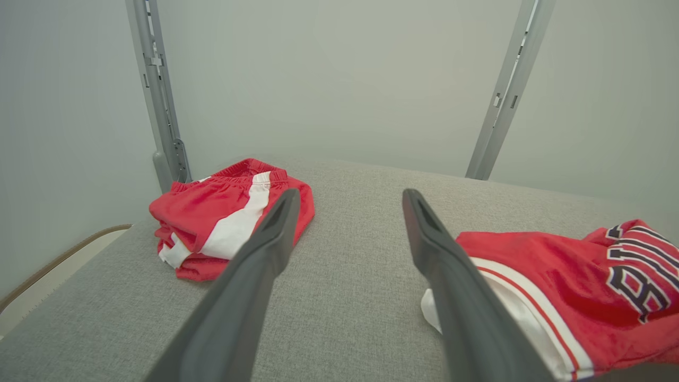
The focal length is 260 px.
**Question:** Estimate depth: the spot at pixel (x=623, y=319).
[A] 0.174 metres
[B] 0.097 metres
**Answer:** A

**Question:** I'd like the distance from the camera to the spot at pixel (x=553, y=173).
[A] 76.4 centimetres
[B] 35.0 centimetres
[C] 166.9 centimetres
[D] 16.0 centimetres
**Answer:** A

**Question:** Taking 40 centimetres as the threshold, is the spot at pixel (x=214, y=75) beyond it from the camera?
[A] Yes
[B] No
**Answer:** A

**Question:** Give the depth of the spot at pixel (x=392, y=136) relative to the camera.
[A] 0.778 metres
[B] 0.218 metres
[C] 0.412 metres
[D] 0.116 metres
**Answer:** A

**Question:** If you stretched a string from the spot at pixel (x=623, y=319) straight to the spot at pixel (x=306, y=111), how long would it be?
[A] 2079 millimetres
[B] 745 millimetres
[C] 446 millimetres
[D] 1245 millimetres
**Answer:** B

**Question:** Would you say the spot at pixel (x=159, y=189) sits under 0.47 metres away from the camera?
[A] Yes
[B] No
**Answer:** B

